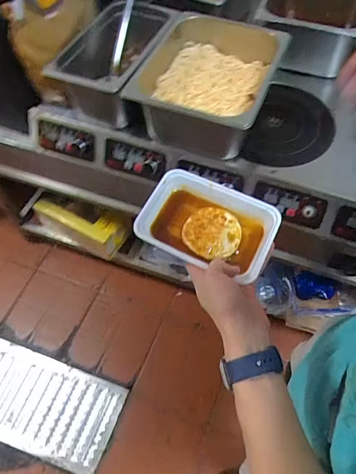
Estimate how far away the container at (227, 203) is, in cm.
50.2
